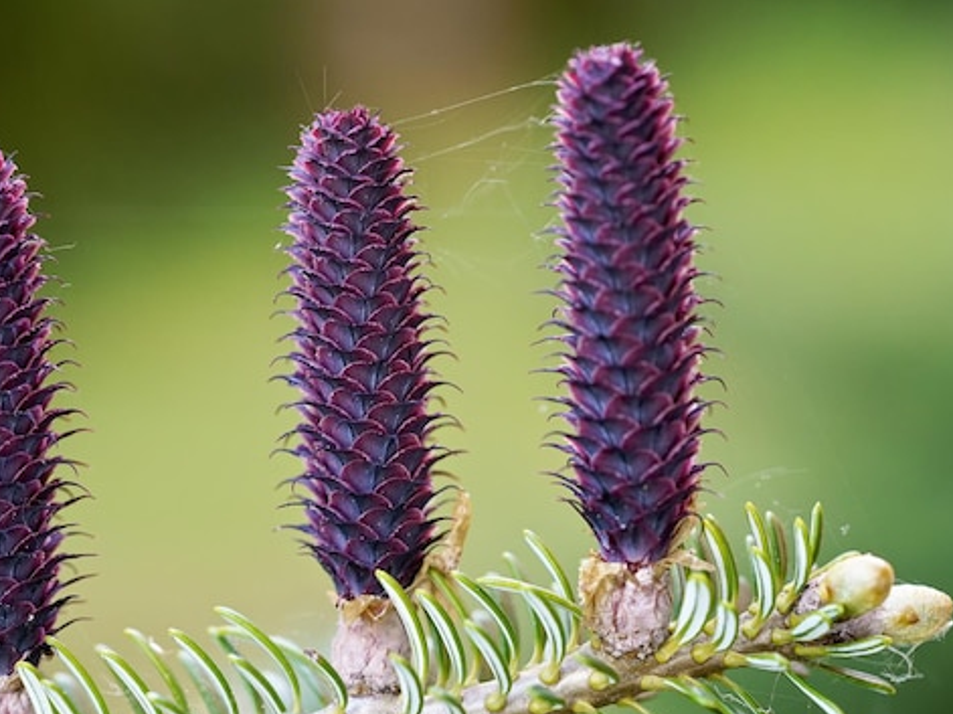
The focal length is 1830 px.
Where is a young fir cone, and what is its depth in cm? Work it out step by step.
Pixel: (628, 336)
Opposite edges: (616, 45), (640, 652)
Size in pixels = √((640 − 616)² + (652 − 45)²) = 607 px
Actual size ≈ 5.1 cm
Distance = focal length × actual size / size in pixels = 1830 × 5.1 / 607 = 15.4 cm
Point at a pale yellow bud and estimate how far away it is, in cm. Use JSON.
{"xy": [913, 613], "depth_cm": 16.1}
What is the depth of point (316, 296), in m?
0.16
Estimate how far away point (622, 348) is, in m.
0.15
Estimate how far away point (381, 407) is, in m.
0.16
